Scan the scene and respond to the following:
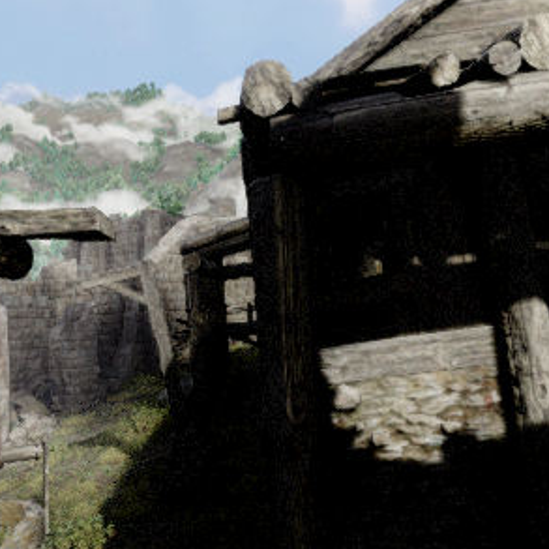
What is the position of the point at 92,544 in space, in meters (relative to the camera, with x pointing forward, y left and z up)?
(10.02, 3.16, -4.64)

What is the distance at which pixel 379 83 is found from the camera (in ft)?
17.9

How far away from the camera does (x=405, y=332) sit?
677cm

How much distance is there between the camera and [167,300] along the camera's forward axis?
95.5 ft

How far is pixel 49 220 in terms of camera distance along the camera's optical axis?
3.26 meters

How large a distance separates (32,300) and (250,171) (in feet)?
75.8

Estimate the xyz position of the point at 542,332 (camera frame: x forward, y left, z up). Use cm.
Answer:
(645, -273, -60)

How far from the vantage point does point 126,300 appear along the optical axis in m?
26.9

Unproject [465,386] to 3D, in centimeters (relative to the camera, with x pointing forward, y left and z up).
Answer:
(669, -203, -122)

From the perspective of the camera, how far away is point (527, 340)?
643cm

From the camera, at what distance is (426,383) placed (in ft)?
22.0

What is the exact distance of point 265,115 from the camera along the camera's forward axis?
4.80 m

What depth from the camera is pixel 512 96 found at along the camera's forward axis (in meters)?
4.78

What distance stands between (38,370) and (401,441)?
78.8 feet
